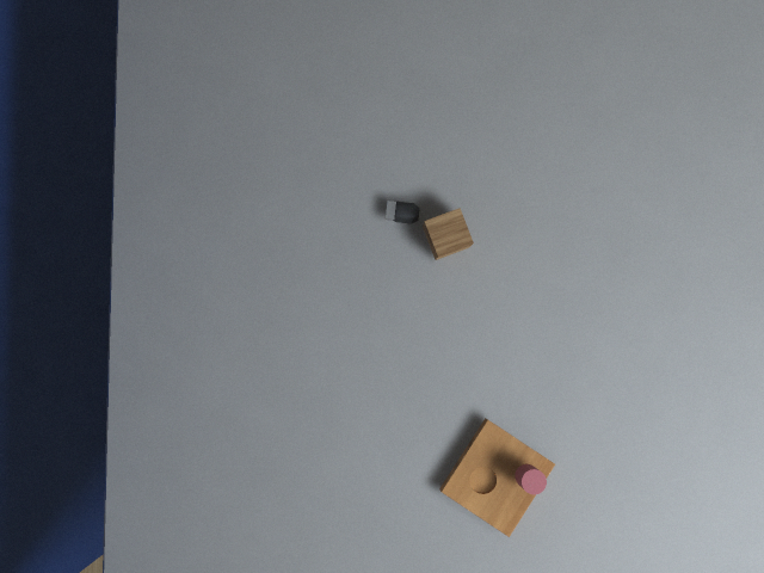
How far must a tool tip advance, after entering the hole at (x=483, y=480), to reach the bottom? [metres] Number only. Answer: 0.008
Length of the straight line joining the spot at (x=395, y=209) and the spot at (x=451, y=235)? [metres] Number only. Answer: 0.063
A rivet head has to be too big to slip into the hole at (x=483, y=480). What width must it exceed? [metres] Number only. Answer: 0.026
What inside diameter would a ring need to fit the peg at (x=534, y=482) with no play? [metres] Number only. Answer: 0.023
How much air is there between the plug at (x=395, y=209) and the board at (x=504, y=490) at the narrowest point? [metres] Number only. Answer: 0.203
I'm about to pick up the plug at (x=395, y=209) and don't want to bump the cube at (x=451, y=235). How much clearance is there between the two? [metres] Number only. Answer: 0.006
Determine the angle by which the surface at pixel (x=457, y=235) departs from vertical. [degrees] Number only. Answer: 90
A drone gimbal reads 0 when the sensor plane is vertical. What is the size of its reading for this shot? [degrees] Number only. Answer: 86
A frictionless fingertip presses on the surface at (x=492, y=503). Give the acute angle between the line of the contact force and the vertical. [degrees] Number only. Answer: 0
